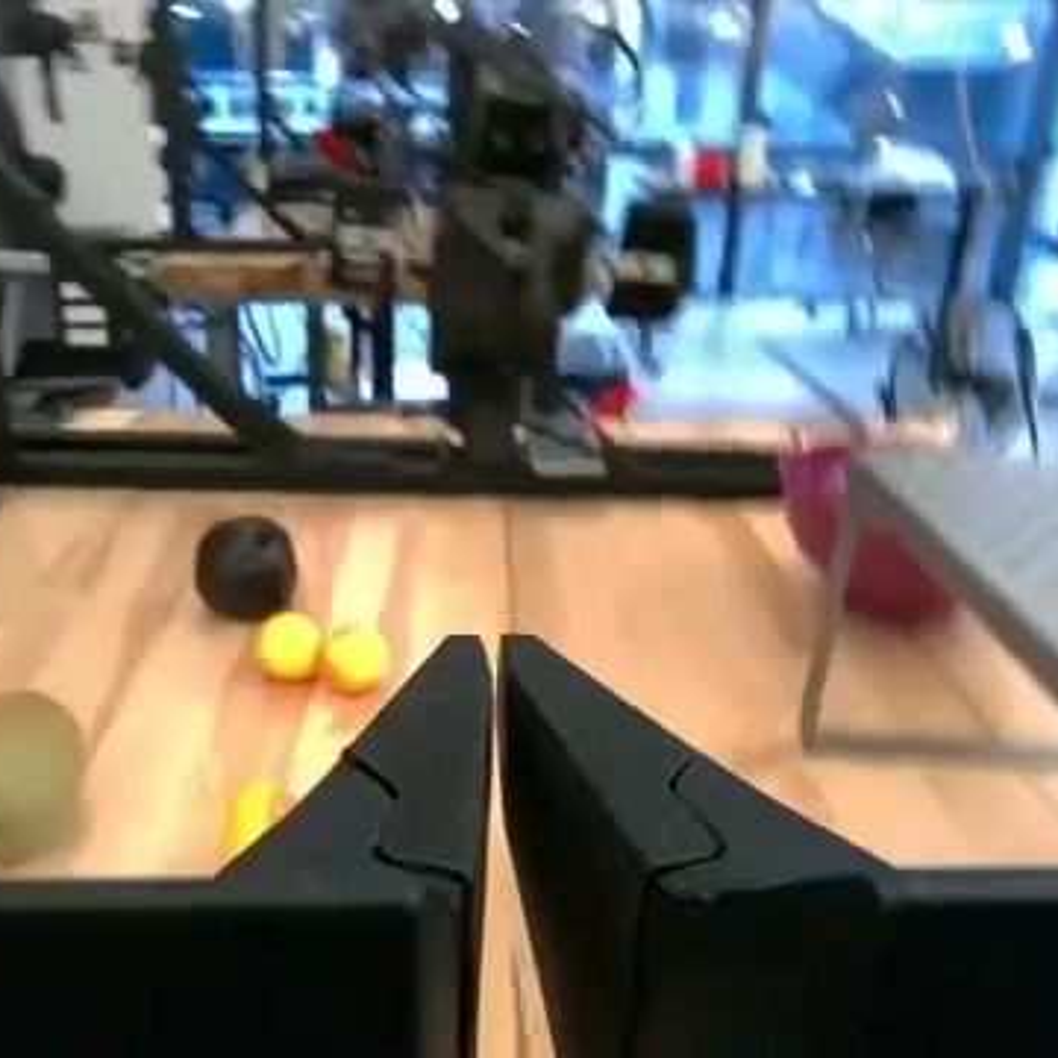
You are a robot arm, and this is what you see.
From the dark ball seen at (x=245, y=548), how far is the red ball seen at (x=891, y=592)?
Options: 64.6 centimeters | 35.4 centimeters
35.4 centimeters
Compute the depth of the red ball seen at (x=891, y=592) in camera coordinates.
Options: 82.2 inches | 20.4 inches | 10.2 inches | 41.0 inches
20.4 inches
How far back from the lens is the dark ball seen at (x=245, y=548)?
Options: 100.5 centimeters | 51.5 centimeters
51.5 centimeters
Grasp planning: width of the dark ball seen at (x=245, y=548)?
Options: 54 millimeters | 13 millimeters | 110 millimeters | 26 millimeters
54 millimeters
